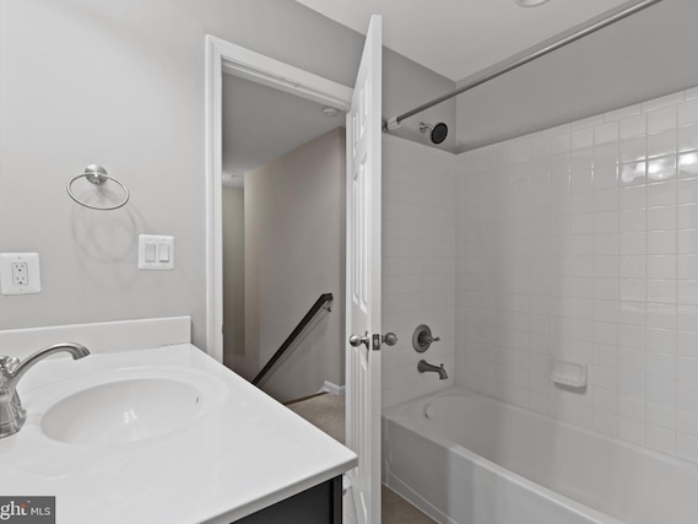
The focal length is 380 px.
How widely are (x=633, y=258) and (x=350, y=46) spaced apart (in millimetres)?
1650

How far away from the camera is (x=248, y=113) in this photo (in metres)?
2.82

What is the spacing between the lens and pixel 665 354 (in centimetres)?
153

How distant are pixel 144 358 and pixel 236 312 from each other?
14.1 ft

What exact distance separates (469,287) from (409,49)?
4.63 feet

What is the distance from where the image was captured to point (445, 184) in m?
2.33

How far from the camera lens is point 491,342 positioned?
2.18 m

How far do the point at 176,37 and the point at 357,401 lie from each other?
161 cm

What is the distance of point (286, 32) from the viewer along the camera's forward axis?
165 centimetres

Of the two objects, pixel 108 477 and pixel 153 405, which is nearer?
pixel 108 477

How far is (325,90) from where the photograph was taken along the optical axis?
5.78ft

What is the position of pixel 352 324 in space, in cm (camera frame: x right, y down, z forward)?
(2, 32, 191)

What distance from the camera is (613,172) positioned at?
1.67 metres

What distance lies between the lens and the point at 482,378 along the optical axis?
221 centimetres

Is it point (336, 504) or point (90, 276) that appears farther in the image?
point (90, 276)

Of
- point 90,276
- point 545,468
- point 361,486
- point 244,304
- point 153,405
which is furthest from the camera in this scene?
point 244,304

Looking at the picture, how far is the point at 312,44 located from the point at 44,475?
1.78 metres

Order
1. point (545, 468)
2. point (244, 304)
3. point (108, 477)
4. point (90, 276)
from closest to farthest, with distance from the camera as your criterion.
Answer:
point (108, 477)
point (90, 276)
point (545, 468)
point (244, 304)

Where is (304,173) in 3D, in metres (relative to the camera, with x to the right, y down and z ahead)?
(-0.42, -0.85, 3.65)

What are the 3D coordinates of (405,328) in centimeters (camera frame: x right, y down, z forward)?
(32, 37, 209)

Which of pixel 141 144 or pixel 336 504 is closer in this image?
pixel 336 504

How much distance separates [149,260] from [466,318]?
5.79 ft

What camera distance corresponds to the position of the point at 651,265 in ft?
5.09
